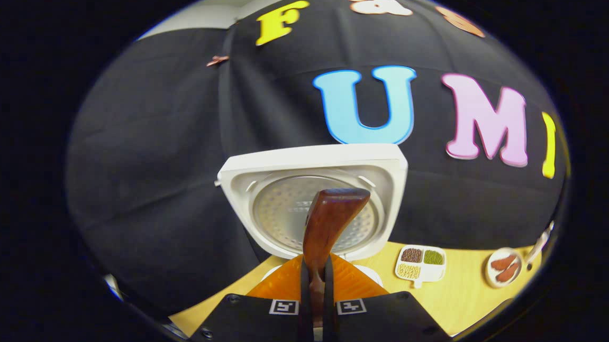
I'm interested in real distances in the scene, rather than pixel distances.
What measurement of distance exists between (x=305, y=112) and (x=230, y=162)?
0.411m

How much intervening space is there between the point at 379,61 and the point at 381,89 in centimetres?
11.8

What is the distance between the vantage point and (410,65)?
344 millimetres

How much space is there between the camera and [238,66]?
0.497 meters

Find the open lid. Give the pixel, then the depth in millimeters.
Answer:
[278,205], 217 millimeters

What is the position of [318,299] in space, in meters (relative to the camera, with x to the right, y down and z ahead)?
(0.006, 0.078, 0.066)

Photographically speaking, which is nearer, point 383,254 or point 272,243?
point 272,243

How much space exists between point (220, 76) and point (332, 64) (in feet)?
1.383

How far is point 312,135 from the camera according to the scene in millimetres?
564

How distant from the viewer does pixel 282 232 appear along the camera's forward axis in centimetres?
24.7

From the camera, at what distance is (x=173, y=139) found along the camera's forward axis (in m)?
0.612

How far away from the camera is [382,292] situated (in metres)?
0.064

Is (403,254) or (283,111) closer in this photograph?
(403,254)

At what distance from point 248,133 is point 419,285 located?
779 mm

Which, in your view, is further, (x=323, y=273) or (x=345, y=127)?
(x=345, y=127)

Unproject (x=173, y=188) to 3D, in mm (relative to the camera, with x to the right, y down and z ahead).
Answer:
(-638, 83, 633)

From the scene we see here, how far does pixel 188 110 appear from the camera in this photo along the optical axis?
0.573 meters

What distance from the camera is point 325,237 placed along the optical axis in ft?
0.300

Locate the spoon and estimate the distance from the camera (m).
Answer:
(328,223), 0.087 m
